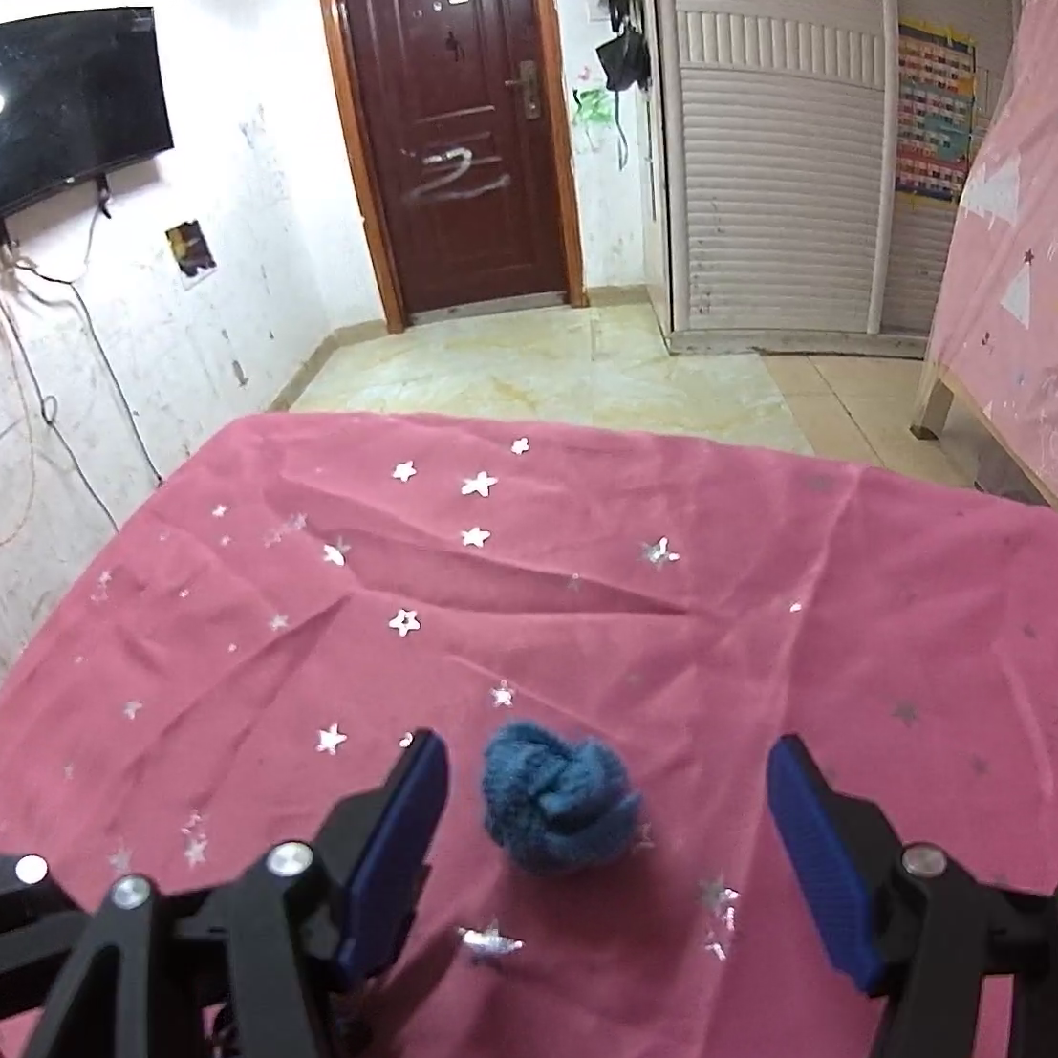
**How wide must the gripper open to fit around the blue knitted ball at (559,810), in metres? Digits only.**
0.03

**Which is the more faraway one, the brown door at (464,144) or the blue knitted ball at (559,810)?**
brown door

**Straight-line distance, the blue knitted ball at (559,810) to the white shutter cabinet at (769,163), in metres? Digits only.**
2.00

